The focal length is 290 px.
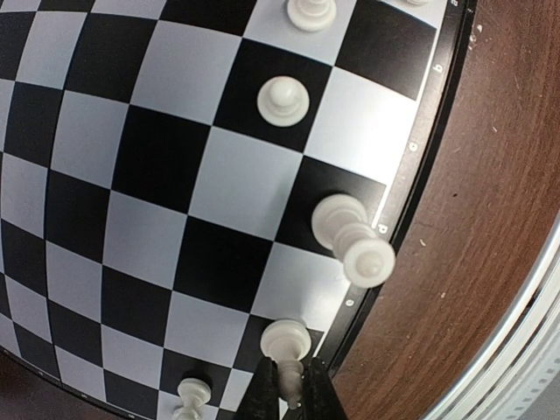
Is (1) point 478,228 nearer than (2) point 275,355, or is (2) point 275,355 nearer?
(2) point 275,355

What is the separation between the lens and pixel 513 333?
0.14 metres

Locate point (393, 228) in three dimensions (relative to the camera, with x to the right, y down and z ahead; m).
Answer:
(0.038, 0.004, 0.102)

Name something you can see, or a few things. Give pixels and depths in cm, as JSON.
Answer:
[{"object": "pawn", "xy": [283, 99], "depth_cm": 8.3}]

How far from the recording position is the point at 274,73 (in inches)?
3.41

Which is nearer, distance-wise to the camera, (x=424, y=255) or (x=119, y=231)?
(x=119, y=231)

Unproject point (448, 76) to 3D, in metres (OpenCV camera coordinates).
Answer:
(0.058, -0.052, 0.088)

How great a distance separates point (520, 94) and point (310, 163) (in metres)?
0.12

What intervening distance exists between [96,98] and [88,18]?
3.4 centimetres

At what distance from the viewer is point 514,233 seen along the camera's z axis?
0.12 metres

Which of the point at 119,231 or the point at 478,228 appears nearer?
the point at 119,231

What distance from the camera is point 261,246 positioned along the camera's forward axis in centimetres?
10.1

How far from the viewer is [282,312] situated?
0.11 meters

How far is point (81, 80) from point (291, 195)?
3.54 inches

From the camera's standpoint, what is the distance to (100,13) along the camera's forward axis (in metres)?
0.08

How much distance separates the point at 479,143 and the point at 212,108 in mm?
113

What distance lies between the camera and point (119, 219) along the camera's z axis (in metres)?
0.10

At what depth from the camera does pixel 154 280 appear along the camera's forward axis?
4.07 inches
